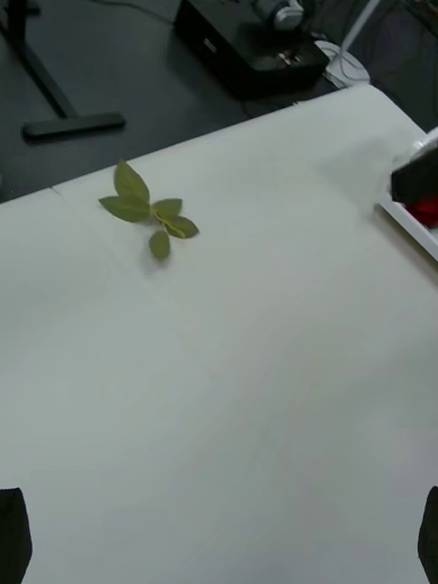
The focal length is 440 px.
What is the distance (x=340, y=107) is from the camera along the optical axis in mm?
921

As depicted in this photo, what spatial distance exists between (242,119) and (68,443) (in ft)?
6.473

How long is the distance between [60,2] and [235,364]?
2.211 meters

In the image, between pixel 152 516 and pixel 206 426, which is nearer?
pixel 152 516

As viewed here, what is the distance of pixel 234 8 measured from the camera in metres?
2.266

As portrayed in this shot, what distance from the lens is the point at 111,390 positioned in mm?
424

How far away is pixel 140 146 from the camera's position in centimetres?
172.8

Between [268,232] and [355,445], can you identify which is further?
[268,232]

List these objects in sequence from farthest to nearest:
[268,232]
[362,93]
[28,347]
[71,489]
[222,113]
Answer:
[222,113], [362,93], [268,232], [28,347], [71,489]

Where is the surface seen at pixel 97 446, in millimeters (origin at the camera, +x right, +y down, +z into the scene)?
(-107, 136, 393)

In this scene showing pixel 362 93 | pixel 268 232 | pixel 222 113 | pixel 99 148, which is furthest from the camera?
pixel 222 113

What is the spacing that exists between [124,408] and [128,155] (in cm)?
142.8

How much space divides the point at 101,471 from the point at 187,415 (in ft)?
0.317

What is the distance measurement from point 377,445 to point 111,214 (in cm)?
41.6

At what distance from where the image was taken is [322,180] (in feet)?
2.464

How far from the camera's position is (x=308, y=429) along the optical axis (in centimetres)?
48.7

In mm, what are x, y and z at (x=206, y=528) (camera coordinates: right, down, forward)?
(-11, 209, 394)

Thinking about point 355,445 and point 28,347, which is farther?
point 355,445

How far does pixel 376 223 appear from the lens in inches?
29.47

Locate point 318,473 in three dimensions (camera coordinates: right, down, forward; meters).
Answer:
(0.105, 0.191, 0.464)

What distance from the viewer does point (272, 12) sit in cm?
212.7

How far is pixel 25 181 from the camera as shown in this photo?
4.719ft

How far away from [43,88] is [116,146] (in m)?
0.360
